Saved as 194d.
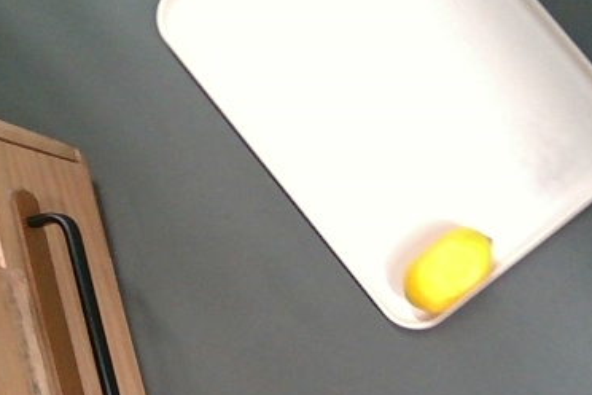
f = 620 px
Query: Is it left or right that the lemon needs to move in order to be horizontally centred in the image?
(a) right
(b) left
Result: (b)
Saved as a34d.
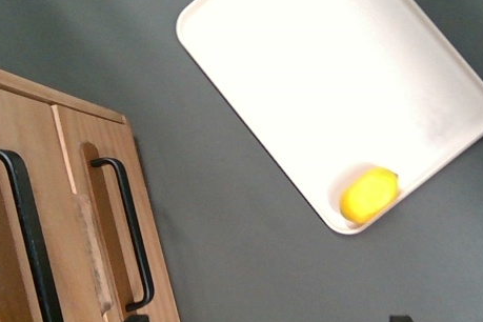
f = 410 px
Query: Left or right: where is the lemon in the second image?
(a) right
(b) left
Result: (a)
